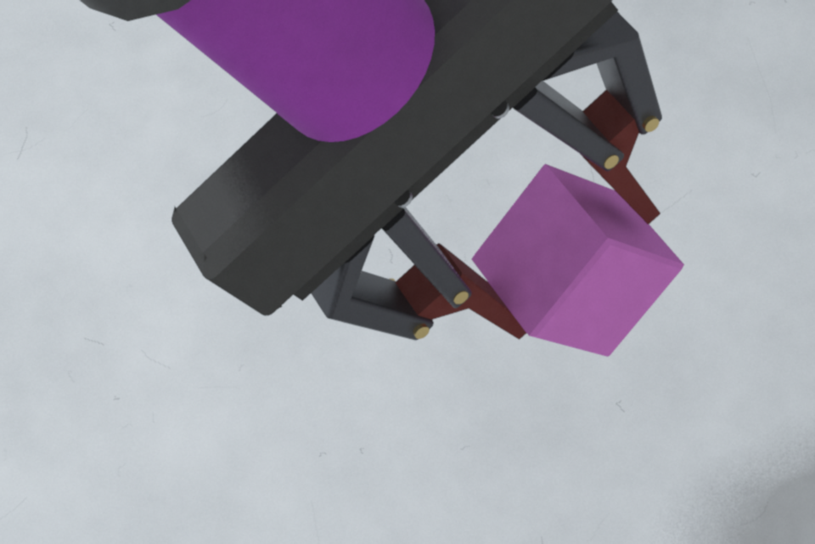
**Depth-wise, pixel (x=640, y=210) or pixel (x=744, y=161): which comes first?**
That's pixel (x=640, y=210).

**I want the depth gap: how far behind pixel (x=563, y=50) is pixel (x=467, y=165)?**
Around 301mm, I think.

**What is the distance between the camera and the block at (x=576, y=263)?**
Approximately 479mm.

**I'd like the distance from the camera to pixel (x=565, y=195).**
It's 486mm away.

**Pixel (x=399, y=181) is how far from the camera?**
Its depth is about 423mm.

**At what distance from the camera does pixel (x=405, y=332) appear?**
I'd say 471mm.

